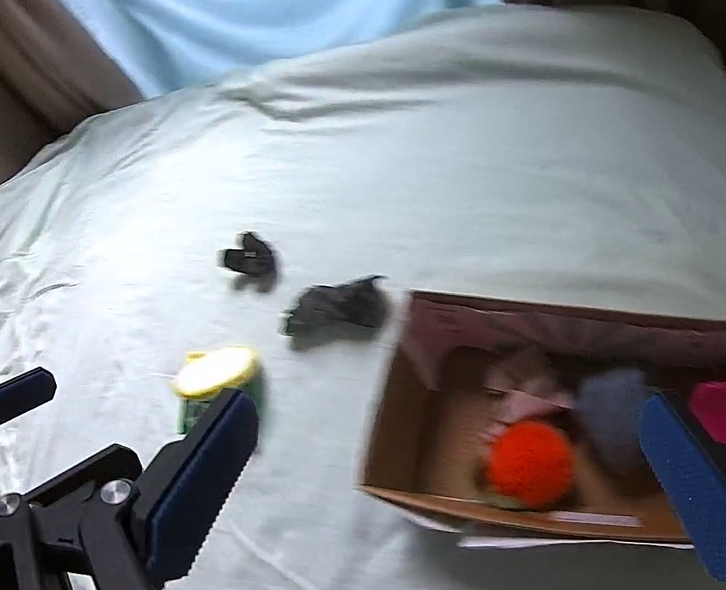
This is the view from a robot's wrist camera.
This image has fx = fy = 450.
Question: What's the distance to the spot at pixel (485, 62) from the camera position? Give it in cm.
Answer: 59.7

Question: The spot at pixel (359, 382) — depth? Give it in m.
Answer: 0.469

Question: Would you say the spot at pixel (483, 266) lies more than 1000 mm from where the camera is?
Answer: no

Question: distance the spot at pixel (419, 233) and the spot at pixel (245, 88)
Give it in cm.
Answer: 53.4

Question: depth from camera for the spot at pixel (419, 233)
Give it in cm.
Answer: 52.7

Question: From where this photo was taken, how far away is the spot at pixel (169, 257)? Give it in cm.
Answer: 69.0

